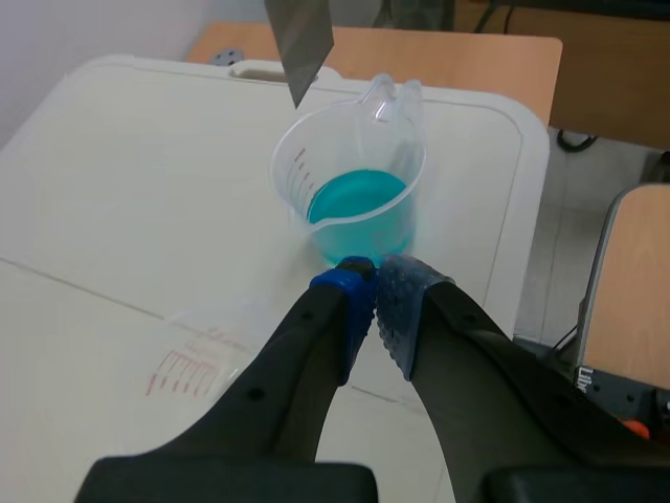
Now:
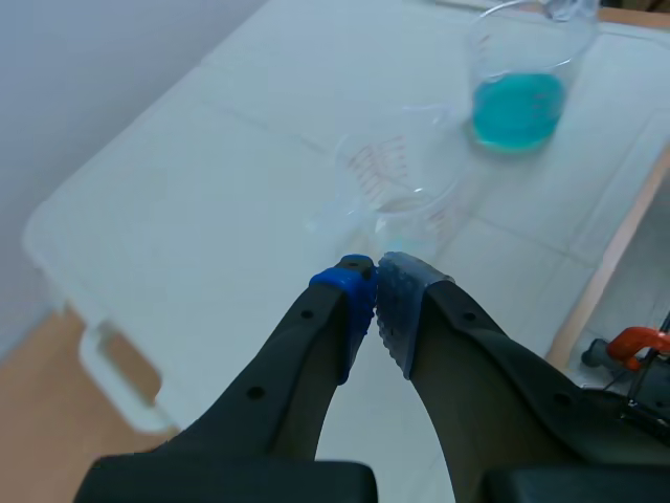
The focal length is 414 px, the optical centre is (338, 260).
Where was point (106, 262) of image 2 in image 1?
out of view
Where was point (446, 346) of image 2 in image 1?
on the gripper
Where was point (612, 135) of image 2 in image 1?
[477, 232]
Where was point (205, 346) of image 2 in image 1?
out of view
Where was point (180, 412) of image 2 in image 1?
out of view
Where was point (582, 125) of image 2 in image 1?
[442, 221]
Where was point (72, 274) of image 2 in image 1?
out of view
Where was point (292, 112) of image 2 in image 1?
[102, 247]
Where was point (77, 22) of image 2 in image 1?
out of view
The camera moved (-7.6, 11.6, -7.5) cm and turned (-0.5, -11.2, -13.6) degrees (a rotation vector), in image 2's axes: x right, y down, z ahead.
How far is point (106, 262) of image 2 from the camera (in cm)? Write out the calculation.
Same point in image 1: out of view, so can't triangulate
Depth by eye ~ 42.9 cm
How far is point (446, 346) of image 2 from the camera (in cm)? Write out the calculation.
Same point in image 1: it moves with the camera, so can't triangulate
Depth by eye ~ 9.2 cm
